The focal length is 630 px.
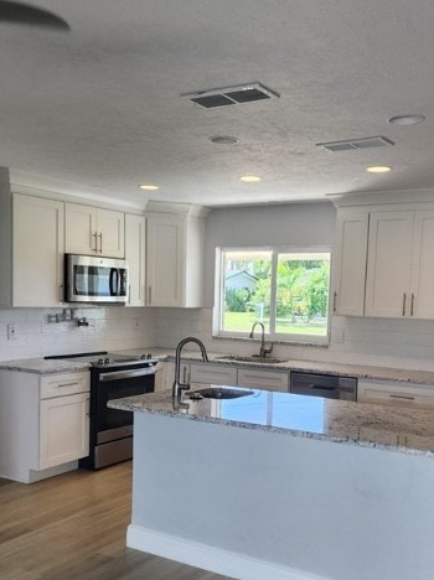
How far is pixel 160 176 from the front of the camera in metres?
4.83

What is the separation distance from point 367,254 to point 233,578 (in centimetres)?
301

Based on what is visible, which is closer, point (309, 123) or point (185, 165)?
point (309, 123)

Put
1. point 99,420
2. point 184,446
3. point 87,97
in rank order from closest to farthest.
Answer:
point 87,97 → point 184,446 → point 99,420

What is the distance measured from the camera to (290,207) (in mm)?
6137

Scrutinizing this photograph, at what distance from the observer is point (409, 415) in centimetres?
326

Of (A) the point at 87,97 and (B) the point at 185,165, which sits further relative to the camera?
(B) the point at 185,165

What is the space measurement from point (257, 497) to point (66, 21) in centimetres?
233

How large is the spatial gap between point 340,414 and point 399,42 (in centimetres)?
178

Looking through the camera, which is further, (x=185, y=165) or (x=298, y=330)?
(x=298, y=330)

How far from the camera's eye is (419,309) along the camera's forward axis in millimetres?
5066

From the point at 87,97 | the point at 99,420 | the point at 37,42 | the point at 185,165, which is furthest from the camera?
the point at 99,420

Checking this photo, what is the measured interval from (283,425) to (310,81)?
1510 millimetres

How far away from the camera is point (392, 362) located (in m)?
5.50

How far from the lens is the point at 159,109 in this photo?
3.11 metres

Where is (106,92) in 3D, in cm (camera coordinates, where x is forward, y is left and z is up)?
(288, 49, 86)

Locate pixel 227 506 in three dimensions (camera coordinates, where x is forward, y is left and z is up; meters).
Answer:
(3.32, -0.06, -1.17)

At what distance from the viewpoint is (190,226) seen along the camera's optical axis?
251 inches

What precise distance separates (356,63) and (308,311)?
376 centimetres

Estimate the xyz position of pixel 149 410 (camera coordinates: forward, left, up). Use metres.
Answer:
(3.36, 0.36, -0.65)

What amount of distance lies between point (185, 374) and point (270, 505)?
2.95 meters

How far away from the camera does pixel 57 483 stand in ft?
16.0

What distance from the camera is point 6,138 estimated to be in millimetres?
3837
